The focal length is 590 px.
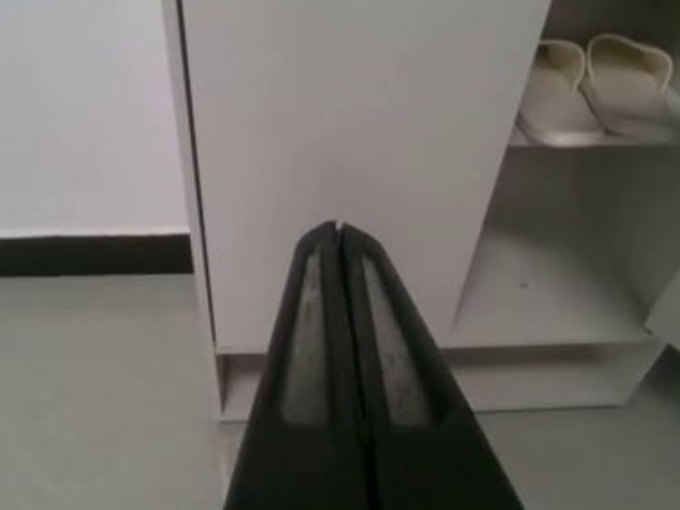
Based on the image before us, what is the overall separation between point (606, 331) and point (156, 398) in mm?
509

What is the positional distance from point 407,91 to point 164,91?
1.159 feet

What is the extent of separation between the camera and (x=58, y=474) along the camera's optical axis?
0.607m

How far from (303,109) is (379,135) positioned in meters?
0.061

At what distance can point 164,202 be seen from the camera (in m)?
0.761

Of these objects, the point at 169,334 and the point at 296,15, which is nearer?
the point at 296,15

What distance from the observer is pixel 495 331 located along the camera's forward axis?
2.119 ft

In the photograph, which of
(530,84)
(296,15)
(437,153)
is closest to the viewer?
(296,15)

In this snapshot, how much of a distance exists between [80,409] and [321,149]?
1.472ft

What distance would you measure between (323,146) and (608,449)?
51.6 centimetres

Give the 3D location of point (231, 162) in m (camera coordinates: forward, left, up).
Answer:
(0.427, 0.080, 0.067)

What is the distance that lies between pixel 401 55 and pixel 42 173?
0.516 metres

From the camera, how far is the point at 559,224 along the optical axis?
2.554ft

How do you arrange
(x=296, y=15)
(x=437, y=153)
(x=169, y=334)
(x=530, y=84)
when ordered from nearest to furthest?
(x=296, y=15)
(x=437, y=153)
(x=530, y=84)
(x=169, y=334)

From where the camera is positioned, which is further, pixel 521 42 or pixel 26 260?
pixel 26 260

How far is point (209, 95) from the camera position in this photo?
390 mm

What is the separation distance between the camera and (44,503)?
22.97 inches

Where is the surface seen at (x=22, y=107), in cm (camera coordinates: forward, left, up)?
(65.5, 36.5, 16.9)

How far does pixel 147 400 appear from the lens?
2.236 feet

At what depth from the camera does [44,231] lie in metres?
0.765

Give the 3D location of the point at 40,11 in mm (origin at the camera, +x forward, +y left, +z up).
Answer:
(592, 310, 251)

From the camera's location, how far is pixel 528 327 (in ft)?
2.142

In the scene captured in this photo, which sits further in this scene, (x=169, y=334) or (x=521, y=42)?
(x=169, y=334)
